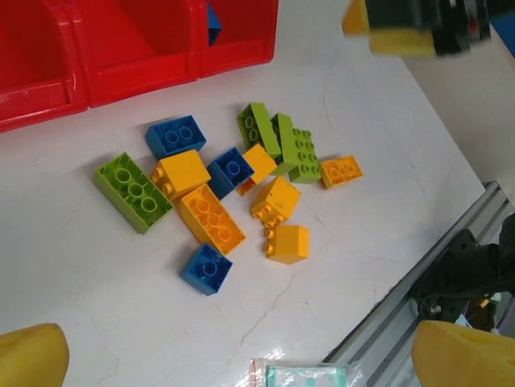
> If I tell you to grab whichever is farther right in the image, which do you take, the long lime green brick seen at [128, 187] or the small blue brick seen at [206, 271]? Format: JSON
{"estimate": "the small blue brick"}
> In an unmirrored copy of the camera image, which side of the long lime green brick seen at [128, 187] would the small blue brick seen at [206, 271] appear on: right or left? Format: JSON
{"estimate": "right"}
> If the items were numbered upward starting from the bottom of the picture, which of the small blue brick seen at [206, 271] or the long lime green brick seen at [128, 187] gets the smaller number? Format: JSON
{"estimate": "the small blue brick"}
